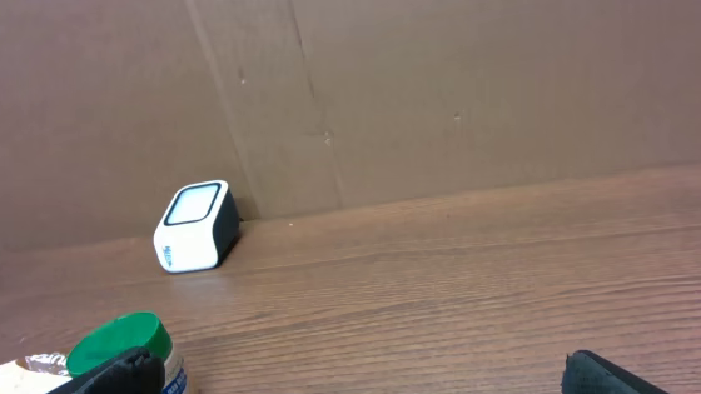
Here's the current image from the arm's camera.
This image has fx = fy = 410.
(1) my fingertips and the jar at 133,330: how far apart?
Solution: The jar at 133,330 lies roughly 28.7 cm from the fingertips.
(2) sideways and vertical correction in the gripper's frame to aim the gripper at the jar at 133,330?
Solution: The alignment correction needed for the jar at 133,330 in the gripper's frame is 18.4 cm left and 13.5 cm down.
